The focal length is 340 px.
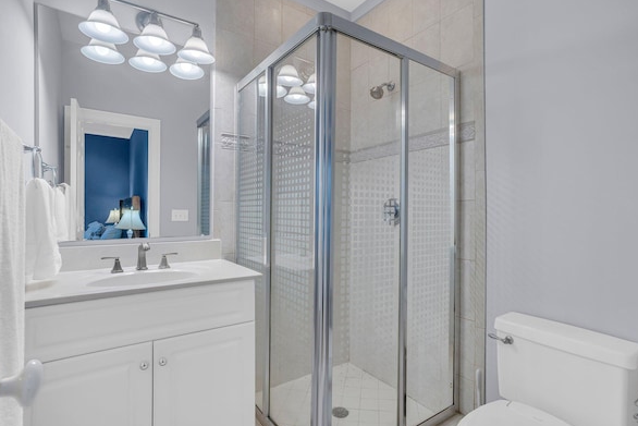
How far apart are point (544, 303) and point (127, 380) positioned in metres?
1.72

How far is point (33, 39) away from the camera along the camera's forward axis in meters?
1.49

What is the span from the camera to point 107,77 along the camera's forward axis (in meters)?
1.71

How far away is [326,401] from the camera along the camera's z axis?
1.43m

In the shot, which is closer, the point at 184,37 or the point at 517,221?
the point at 517,221

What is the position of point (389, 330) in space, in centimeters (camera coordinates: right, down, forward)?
(37, 61, 175)

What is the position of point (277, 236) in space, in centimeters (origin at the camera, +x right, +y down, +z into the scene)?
(-22, 12, 176)

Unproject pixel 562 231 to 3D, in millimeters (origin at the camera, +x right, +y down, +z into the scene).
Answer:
(1028, 78, 1416)

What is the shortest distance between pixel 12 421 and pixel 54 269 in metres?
0.80

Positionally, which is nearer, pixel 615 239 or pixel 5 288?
pixel 5 288

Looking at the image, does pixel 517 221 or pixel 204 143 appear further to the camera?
pixel 204 143

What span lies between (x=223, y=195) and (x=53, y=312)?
3.37ft

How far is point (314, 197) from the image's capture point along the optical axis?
147 centimetres

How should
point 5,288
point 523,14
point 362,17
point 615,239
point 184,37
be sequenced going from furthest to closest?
point 362,17 → point 184,37 → point 523,14 → point 615,239 → point 5,288

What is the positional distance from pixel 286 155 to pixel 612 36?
1392 mm

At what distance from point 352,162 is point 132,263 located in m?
1.23

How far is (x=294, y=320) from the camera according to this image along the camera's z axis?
1.65 meters

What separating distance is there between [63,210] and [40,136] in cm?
37

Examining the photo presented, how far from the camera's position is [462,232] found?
1.88 metres

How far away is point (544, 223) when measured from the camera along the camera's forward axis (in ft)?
4.84

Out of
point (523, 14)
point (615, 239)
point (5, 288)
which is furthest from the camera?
point (523, 14)

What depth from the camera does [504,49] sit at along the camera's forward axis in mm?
1618

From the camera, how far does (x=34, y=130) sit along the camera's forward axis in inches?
59.0
